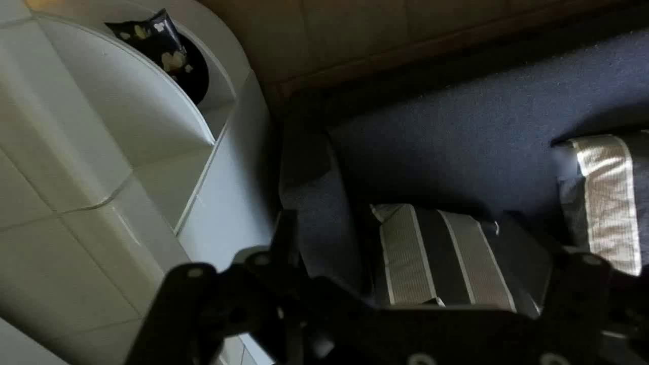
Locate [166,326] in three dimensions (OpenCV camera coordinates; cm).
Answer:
(-3.7, 3.3, 8.6)

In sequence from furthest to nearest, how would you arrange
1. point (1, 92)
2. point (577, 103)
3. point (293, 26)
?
point (293, 26) > point (577, 103) > point (1, 92)

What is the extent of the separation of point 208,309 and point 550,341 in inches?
3.19

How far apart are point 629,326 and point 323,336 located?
0.098 meters

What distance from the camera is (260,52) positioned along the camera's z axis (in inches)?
19.78

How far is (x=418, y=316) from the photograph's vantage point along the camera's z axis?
0.308 feet

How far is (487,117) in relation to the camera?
1.397ft

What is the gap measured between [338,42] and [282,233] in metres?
0.421

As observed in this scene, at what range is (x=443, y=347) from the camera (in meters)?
0.082

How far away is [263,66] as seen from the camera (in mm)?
513

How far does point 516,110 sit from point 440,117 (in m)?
0.085

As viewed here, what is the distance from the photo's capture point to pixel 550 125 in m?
0.434

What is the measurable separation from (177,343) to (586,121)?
49.7cm

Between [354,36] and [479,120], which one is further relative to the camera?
[354,36]

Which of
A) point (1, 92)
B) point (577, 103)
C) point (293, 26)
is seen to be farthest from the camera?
point (293, 26)

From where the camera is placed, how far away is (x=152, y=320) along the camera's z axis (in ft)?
0.292

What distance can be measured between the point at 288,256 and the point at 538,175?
44.1cm

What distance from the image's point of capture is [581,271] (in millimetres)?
108

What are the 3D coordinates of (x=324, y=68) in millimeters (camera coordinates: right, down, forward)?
(-4, -161, 519)

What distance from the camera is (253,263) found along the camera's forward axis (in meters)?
0.112

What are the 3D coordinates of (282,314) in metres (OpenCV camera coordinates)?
(-0.012, 0.034, 0.098)

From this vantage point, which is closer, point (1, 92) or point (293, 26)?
point (1, 92)

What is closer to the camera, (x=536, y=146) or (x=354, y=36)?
(x=536, y=146)
